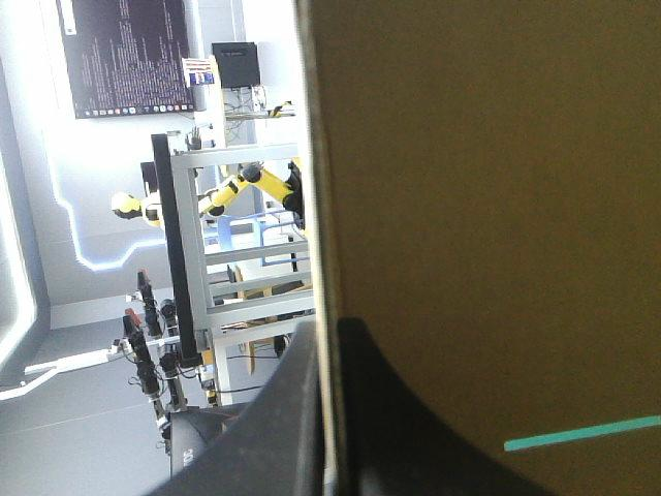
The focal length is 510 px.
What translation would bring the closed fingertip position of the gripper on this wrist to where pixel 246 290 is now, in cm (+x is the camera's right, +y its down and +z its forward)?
(-41.8, 32.4, 253.8)

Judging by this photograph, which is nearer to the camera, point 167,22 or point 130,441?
point 130,441

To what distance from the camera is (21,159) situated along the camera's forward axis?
465.9cm

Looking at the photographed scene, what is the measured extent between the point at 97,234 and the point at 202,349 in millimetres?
3589

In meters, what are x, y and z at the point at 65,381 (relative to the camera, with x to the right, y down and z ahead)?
(-2.027, 1.240, 4.014)

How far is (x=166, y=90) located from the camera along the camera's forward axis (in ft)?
16.05

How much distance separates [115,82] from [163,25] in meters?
0.69

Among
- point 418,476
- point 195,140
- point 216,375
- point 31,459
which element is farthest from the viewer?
point 195,140

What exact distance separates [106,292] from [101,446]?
6.862ft

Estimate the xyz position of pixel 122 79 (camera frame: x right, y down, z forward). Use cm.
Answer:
(-188.9, -133.2, 477.0)

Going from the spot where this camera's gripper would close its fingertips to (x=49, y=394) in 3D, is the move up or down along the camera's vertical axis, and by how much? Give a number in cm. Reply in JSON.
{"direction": "down", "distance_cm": 125.7}

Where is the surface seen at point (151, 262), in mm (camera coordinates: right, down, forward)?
(-1768, 408, 5180)

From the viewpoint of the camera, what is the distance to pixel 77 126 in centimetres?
474.1

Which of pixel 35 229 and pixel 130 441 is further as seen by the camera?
pixel 35 229

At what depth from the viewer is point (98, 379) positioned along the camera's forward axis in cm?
399.5

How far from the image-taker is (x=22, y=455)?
10.821 feet

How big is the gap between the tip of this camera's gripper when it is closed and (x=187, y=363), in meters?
1.85

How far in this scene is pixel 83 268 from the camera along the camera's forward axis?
499.9cm

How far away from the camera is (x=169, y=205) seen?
68.13 inches

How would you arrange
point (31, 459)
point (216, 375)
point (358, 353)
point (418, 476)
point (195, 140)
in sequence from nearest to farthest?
1. point (418, 476)
2. point (358, 353)
3. point (216, 375)
4. point (31, 459)
5. point (195, 140)

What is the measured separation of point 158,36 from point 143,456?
3.58 m

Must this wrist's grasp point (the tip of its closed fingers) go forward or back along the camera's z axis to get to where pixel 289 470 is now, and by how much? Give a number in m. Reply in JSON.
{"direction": "back", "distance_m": 0.057}

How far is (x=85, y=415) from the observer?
3605 millimetres

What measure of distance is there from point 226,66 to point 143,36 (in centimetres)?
92.8

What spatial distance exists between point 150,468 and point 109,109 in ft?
10.48

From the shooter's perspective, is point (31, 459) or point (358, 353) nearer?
point (358, 353)

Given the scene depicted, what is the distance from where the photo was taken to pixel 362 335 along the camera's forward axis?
0.11 meters
